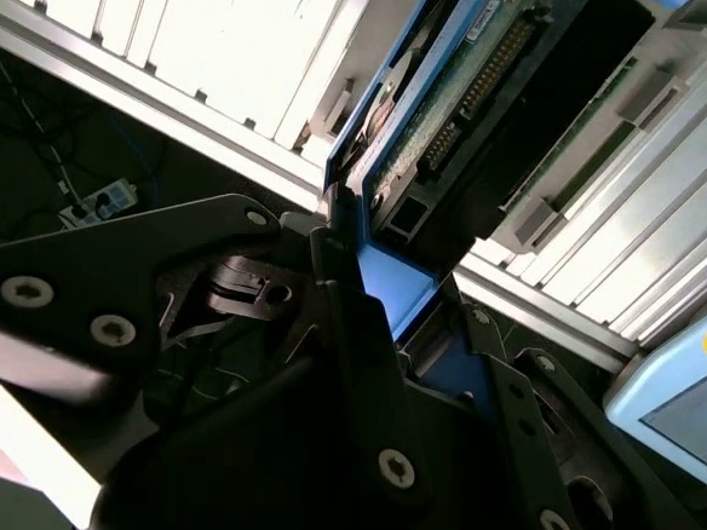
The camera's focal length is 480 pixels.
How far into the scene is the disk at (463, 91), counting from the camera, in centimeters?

10.9 cm

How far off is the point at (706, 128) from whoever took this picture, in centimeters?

35.4 cm

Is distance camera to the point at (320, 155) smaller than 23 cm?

No

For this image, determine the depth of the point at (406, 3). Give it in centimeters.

31.1 cm

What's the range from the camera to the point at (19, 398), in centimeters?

6.2 cm

